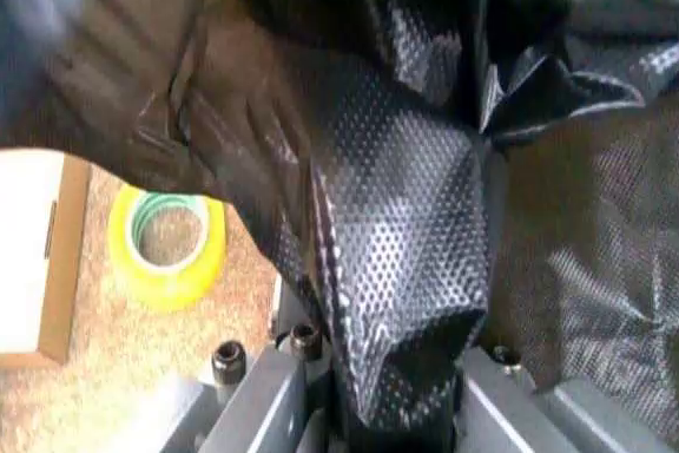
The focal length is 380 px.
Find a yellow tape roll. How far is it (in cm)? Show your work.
Pixel: (169, 288)
Edge pixels: (108, 242), (222, 259)
Apparent span = √((222 − 108)² + (259 − 242)²) = 115 px
Real span ≈ 12.0 cm
Distance from the camera = focal length × real span ÷ apparent span = 380 × 12.0 ÷ 115 = 39.7 cm
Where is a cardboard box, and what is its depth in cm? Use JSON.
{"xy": [8, 208], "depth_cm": 37.8}
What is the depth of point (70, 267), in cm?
40.5
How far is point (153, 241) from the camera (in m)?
0.444
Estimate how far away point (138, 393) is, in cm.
39.3
